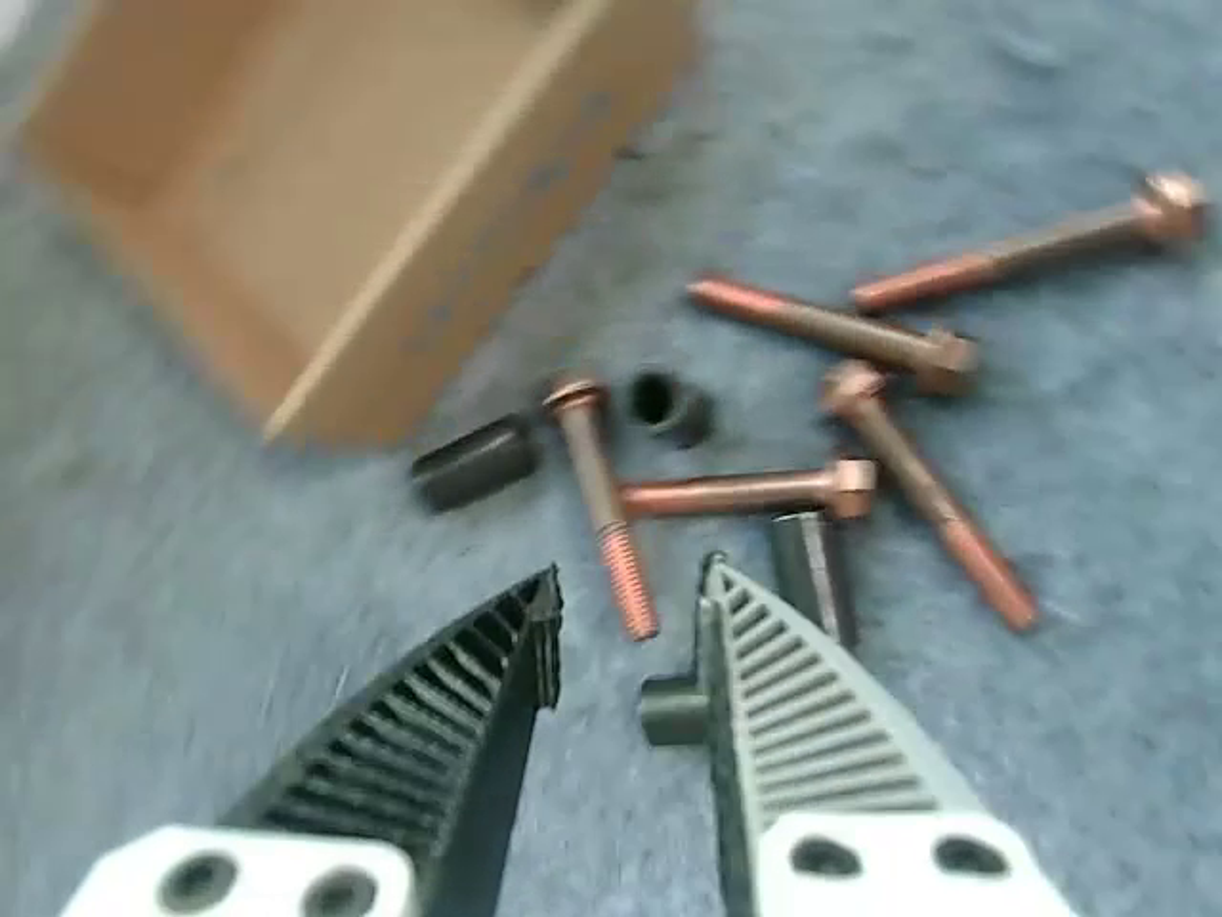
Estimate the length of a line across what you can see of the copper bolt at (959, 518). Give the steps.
Actual span ≈ 7.2 cm
Edges: (833, 369), (1036, 608)
Span in pixels = sqrt((1036 - 833)^2 + (608 - 369)^2) = 314 px
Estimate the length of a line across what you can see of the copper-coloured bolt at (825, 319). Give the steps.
Actual span ≈ 7.1 cm
Edges: (712, 277), (975, 375)
Span in pixels = sqrt((975 - 712)^2 + (375 - 277)^2) = 281 px
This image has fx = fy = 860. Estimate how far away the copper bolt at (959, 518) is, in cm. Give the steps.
Depth = focal length * actual span / span in pixels = 860 * 7.2 / 314 = 19.7 cm
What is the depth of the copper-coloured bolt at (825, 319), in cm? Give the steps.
Depth = focal length * actual span / span in pixels = 860 * 7.1 / 281 = 21.7 cm
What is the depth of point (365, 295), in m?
0.217
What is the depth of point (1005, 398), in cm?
20.9
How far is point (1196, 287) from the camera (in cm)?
19.7
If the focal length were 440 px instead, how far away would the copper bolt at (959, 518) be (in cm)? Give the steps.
Depth = focal length * actual span / span in pixels = 440 * 7.2 / 314 = 10.1 cm
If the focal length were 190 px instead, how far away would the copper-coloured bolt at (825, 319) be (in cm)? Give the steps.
Depth = focal length * actual span / span in pixels = 190 * 7.1 / 281 = 4.8 cm
